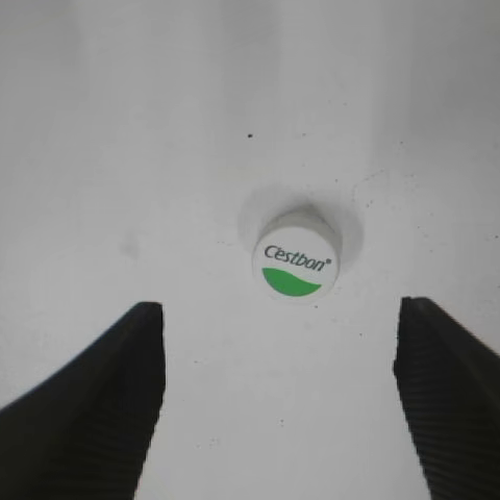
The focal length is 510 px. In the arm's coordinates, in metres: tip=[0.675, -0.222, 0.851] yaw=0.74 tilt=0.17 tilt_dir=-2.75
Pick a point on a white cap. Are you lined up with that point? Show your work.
White cap: pixel (297, 252)
Spot straight below the gripper: (307, 239)
Gap right in the picture ≈ -0.005 m
Gap up in the picture ≈ -0.005 m
Picture right, in the arm's axes = (cos(yaw), sin(yaw)) = (cos(0.74), sin(0.74)) = (0.738, 0.674)
Picture up, in the arm's axes = (-sin(yaw), cos(yaw)) = (-0.674, 0.738)
Move = gap right × picture right + gap up × picture up = -0.005 × (0.738, 0.674) + (-0.005) × (-0.674, 0.738) = (0.000, -0.007) m
New position = tip + move = (0.675, -0.222) + (0.000, -0.007) = (0.675, -0.229) m
Distance to move = √(0.000² + (-0.007)²) = 0.007 m
Lined up (within 0.02 m)? 0.007 < 0.02, so yes
